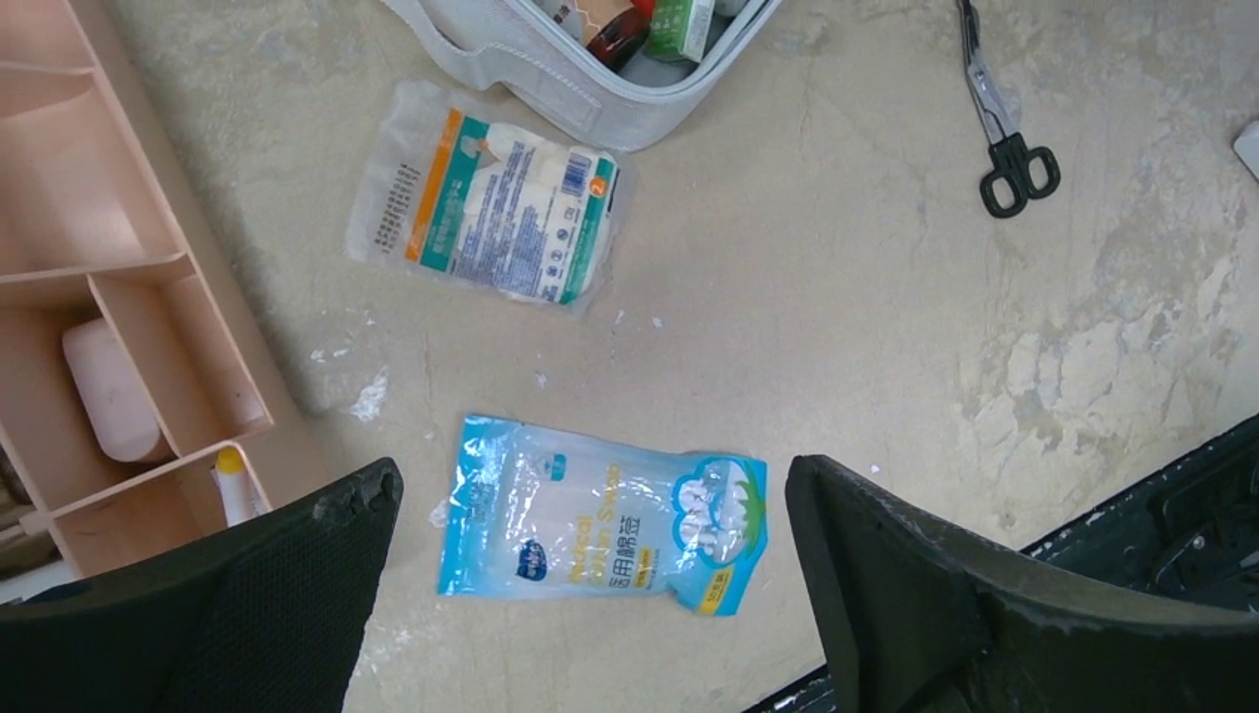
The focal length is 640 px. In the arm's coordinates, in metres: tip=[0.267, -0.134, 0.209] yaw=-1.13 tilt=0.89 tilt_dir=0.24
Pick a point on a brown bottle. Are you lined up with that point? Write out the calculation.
Brown bottle: pixel (613, 30)
Going straight down, the gripper lands at: (535, 422)
Error right in the picture ~ 0.030 m
Error up in the picture ~ 0.186 m
Picture right, in the arm's axes = (cos(yaw), sin(yaw)) = (cos(-1.13), sin(-1.13)) = (0.427, -0.904)
Picture up, in the arm's axes = (-sin(yaw), cos(yaw)) = (0.904, 0.427)
Move = error right * picture right + error up * picture up = 0.030 * (0.427, -0.904) + 0.186 * (0.904, 0.427) = (0.181, 0.052) m
New position = tip + move = (0.267, -0.134) + (0.181, 0.052) = (0.448, -0.082) m
Distance to move = sqrt(0.181**2 + 0.052**2) = 0.188 m
Lined up (within 0.02 m)? 0.188 >= 0.02, so no
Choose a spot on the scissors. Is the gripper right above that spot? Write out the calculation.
Scissors: pixel (1011, 155)
Going straight down, the gripper lands at: (535, 422)
Error right in the picture ~ 0.306 m
Error up in the picture ~ 0.170 m
Picture right, in the arm's axes = (cos(yaw), sin(yaw)) = (cos(-1.13), sin(-1.13)) = (0.427, -0.904)
Picture up, in the arm's axes = (-sin(yaw), cos(yaw)) = (0.904, 0.427)
Move = error right * picture right + error up * picture up = 0.306 * (0.427, -0.904) + 0.170 * (0.904, 0.427) = (0.284, -0.204) m
New position = tip + move = (0.267, -0.134) + (0.284, -0.204) = (0.551, -0.338) m
Distance to move = sqrt(0.284**2 + (-0.204)**2) = 0.350 m
Lined up (within 0.02 m)? 0.350 >= 0.02, so no
